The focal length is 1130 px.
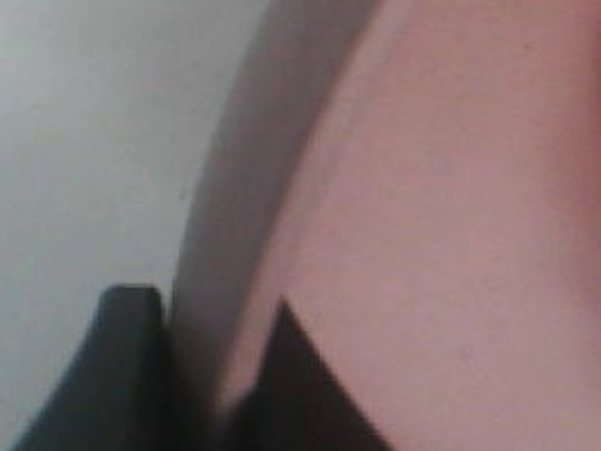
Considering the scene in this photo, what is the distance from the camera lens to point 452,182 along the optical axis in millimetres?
119

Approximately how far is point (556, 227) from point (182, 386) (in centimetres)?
5.1

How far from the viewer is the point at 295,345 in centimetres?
10.4

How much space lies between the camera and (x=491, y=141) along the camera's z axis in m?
0.120

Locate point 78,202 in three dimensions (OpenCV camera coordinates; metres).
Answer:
(-0.047, -0.005, 0.240)

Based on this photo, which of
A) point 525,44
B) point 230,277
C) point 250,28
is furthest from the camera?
point 250,28

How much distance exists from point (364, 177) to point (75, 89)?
12.9 cm

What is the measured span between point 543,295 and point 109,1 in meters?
0.123

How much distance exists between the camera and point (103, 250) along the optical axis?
0.815ft

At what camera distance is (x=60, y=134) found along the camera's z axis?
9.09 inches

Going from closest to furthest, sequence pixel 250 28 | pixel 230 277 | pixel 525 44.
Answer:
pixel 230 277, pixel 525 44, pixel 250 28

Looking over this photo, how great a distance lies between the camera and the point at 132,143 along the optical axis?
0.241 meters

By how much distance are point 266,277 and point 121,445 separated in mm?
16

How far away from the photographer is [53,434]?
0.287 feet

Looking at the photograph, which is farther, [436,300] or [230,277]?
[436,300]

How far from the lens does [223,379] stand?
9.8 centimetres

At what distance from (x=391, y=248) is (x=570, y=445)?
0.042 m

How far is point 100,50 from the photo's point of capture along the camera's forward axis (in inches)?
8.96

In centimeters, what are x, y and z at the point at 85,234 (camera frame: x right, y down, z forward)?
(-4.6, 0.2, 24.4)

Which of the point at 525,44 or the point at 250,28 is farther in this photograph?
the point at 250,28

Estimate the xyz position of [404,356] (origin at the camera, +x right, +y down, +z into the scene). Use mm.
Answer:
(11, 14, 125)

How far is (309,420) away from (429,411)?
4.1cm

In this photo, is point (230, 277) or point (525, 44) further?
point (525, 44)
